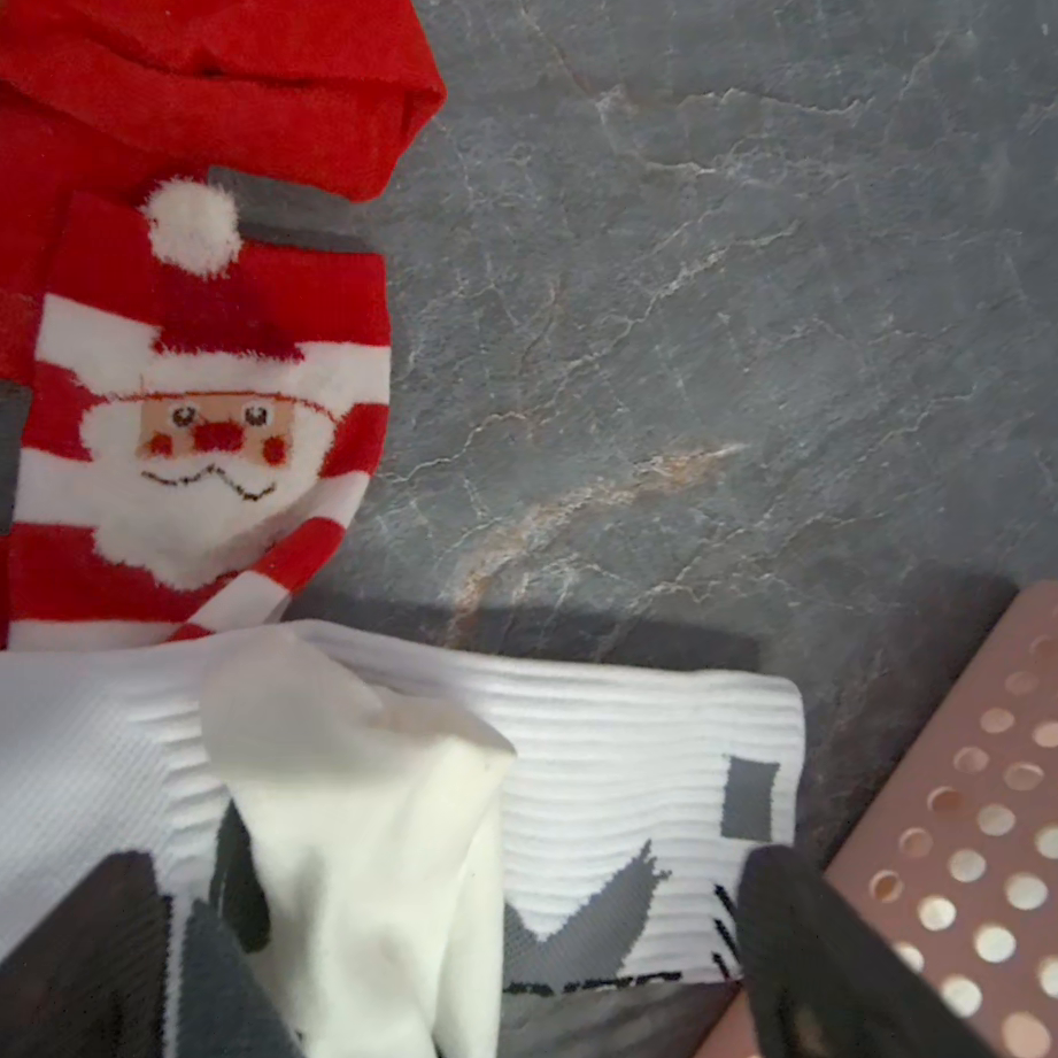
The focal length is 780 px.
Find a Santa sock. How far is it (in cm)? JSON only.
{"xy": [205, 431], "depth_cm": 17.0}
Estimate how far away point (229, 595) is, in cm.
16.7
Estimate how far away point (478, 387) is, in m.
0.208
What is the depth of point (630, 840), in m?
0.197
